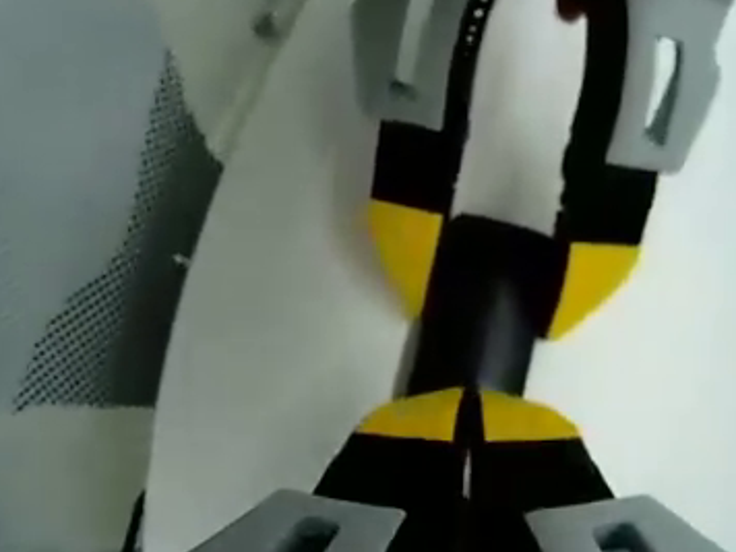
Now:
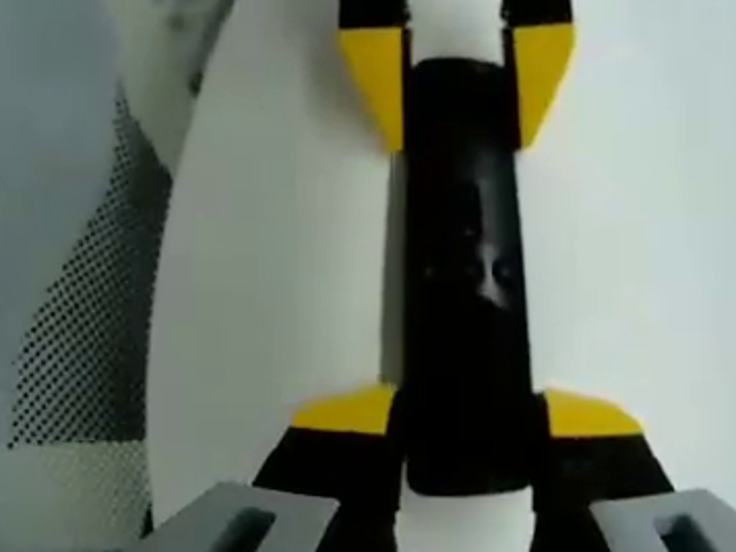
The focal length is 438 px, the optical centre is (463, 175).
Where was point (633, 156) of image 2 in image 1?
[661, 358]
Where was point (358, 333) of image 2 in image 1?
hidden
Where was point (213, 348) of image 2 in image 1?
[211, 441]
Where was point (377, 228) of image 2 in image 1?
[380, 387]
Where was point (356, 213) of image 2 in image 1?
[363, 367]
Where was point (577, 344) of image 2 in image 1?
hidden
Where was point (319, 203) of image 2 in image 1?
[328, 346]
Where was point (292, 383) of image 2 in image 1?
[277, 491]
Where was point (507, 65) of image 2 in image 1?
[555, 282]
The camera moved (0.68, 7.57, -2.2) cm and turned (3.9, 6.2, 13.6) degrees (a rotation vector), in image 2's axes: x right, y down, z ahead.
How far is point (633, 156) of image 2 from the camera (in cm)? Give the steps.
Match in image 1: (661, 358)
Lens distortion: too large to triangulate
Depth by eye ≈ 18.3 cm
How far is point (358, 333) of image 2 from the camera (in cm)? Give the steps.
Match in image 1: hidden, so can't triangulate
Depth by eye ≈ 14.5 cm
